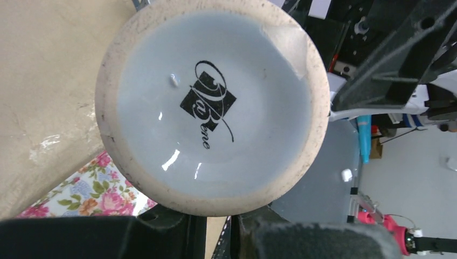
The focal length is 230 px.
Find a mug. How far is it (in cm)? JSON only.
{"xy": [213, 98], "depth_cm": 7.6}
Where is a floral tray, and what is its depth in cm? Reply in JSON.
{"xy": [96, 193], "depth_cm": 34.2}
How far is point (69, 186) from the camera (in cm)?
32.2
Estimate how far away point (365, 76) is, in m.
0.15
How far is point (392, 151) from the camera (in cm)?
248.2
